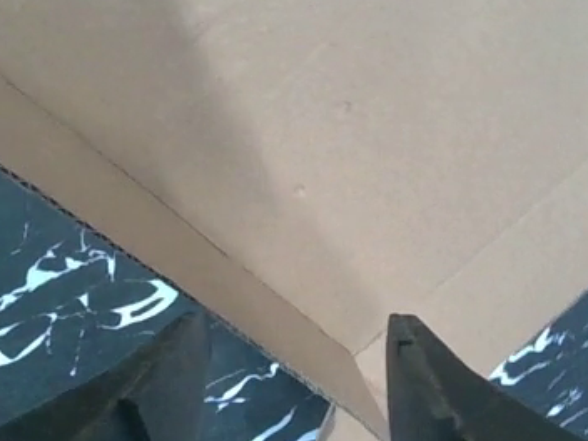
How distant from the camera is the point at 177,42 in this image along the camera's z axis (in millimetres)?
182

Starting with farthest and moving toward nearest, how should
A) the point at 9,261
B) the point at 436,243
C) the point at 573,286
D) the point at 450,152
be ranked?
the point at 573,286 → the point at 436,243 → the point at 450,152 → the point at 9,261

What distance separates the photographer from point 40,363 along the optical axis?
0.739ft

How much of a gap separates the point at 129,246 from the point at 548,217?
0.508ft

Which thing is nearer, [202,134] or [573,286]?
[202,134]

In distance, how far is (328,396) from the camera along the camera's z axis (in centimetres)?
25.0

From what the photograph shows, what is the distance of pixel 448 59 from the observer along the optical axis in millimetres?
212

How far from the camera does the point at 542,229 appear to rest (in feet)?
0.876

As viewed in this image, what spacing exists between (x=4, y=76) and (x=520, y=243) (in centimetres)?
18.4

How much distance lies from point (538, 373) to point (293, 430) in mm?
119

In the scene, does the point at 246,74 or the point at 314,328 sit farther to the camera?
the point at 314,328

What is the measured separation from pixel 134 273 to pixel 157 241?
0.061 feet

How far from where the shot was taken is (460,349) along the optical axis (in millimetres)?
293

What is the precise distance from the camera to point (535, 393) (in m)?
0.331

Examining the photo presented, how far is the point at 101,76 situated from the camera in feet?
0.589

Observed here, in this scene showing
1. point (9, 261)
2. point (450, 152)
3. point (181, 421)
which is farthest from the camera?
point (450, 152)

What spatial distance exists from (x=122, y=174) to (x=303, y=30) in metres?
0.061

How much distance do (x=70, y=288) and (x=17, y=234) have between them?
0.024 meters

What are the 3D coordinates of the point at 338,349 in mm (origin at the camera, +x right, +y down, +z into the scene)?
(16, 48, 265)

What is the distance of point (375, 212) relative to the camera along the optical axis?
23.6 centimetres

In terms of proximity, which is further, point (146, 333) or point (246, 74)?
point (146, 333)

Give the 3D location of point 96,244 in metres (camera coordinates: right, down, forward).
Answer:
(-0.056, 0.007, 0.208)

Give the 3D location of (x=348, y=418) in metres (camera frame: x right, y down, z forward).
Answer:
(0.022, 0.080, 0.290)
